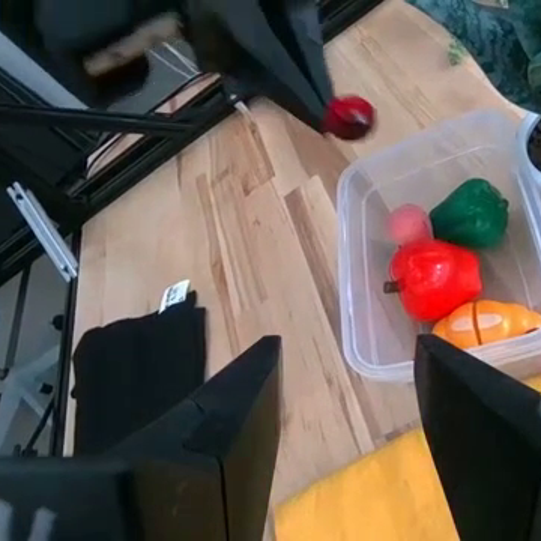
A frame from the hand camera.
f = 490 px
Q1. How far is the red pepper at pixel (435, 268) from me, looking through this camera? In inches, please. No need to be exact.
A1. The red pepper at pixel (435, 268) sits about 13in away.

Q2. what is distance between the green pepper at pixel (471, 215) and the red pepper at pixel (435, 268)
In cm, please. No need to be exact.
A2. Somewhere around 5cm.

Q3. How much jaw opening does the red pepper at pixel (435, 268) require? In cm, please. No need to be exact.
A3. Approximately 5cm.

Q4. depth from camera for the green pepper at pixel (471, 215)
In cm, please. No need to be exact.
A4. Close to 34cm.

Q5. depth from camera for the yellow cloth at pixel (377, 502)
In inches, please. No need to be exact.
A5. Close to 12in.

